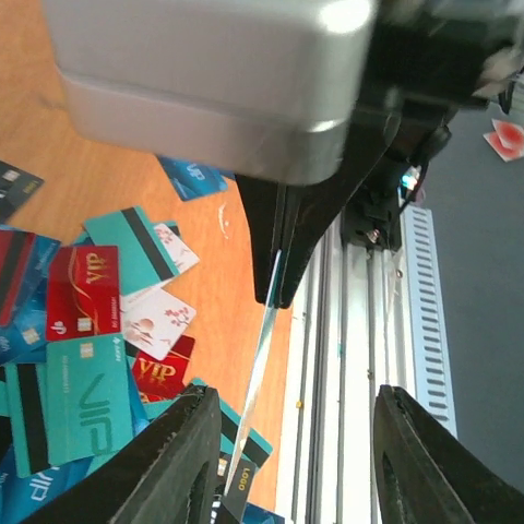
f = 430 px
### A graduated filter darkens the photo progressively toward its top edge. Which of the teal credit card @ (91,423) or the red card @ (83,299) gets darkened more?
the red card

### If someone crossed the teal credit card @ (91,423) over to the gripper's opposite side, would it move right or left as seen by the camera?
right

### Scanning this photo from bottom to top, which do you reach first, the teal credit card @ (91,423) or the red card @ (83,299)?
the teal credit card

